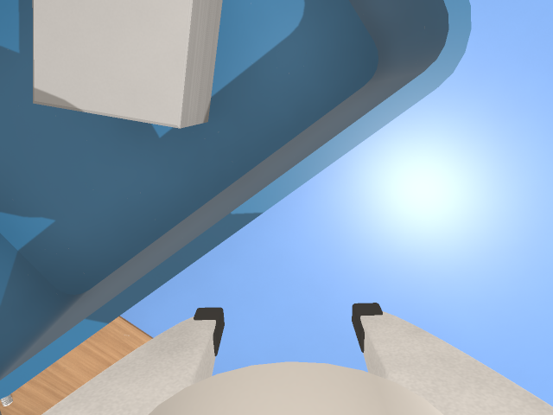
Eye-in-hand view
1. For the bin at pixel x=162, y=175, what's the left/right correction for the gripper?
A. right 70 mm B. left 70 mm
B. left 70 mm
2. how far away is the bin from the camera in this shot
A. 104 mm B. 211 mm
B. 211 mm
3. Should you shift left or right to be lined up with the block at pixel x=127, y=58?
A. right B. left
B. left
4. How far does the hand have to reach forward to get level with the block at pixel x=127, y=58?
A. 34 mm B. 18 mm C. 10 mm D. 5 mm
A. 34 mm
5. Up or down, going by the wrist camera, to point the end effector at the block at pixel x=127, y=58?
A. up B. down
A. up
